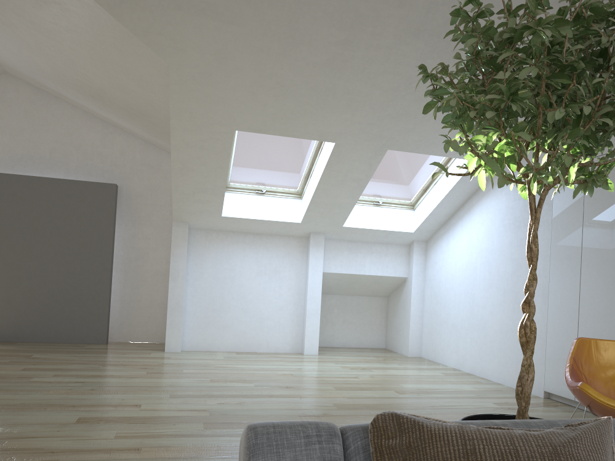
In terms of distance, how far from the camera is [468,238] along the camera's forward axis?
269 inches

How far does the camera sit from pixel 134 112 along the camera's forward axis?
6.97 m

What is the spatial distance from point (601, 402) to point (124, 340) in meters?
6.69

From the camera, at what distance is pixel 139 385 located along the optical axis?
4.89 m

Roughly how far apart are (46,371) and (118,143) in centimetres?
390

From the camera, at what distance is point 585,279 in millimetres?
4689

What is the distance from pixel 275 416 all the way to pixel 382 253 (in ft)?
14.6

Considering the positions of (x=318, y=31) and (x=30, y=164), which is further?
(x=30, y=164)

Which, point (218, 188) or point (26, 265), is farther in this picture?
point (26, 265)

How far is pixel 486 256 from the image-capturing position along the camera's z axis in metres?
6.37

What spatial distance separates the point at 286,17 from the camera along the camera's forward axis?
4383mm

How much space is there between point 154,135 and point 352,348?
431 centimetres

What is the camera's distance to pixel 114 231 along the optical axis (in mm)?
7992

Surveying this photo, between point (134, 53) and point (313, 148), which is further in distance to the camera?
point (313, 148)

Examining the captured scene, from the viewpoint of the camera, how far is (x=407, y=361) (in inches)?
288

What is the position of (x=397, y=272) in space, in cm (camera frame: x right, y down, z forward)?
(135, 63, 808)

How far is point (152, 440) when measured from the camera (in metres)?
3.25

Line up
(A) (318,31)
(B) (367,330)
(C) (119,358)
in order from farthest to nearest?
1. (B) (367,330)
2. (C) (119,358)
3. (A) (318,31)

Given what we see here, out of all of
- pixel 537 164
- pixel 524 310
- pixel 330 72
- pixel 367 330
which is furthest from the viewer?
pixel 367 330

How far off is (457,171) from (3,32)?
5.21m

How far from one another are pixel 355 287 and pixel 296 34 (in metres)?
4.71

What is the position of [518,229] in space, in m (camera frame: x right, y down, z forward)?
(2.28, -0.02, 5.80)

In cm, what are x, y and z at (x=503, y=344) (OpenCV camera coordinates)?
(217, 126, 583)
